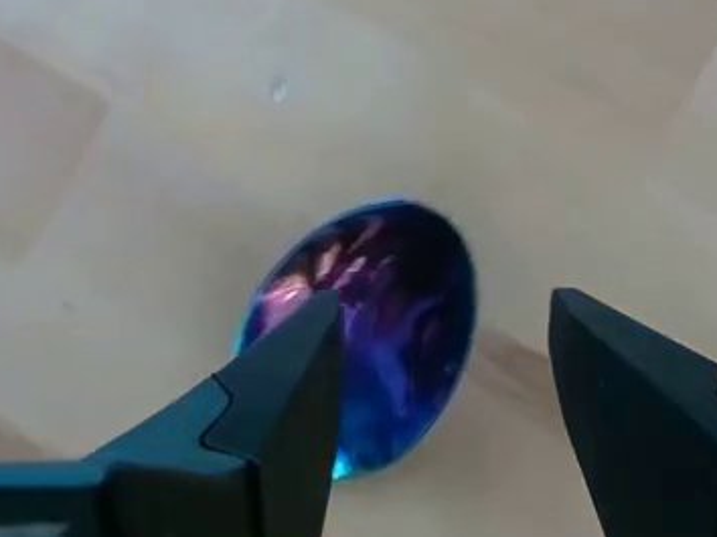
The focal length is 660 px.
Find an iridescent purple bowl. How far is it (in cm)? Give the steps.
Position in the image: (387, 256)
Edge pixels: (305, 237), (440, 412)
Apparent size = √((440 - 305)² + (412 - 237)²) = 221 px
Real size ≈ 4.3 cm
Depth = focal length × real size / apparent size = 660 × 4.3 / 221 = 12.8 cm
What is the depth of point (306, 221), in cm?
14.4
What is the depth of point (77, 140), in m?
0.151
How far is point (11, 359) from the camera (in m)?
0.149
